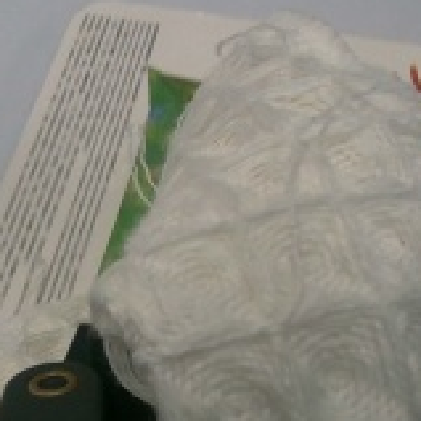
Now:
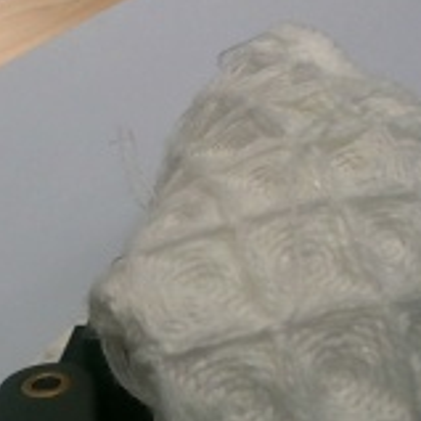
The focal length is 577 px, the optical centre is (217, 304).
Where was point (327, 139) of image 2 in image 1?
moved
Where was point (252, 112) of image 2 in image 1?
moved
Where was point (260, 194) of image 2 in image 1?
moved
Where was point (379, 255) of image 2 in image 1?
moved
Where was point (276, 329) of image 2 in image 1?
moved
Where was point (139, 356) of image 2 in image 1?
moved
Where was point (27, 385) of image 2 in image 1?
on the gripper
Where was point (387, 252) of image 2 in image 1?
moved
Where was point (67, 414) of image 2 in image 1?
on the gripper
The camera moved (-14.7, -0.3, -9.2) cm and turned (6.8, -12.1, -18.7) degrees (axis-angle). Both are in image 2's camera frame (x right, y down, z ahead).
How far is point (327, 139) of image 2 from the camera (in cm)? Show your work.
Match in image 1: it moved, so can't triangulate
Depth ≈ 8.3 cm
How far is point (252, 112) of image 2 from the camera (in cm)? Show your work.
Match in image 1: it moved, so can't triangulate
Depth ≈ 8.8 cm
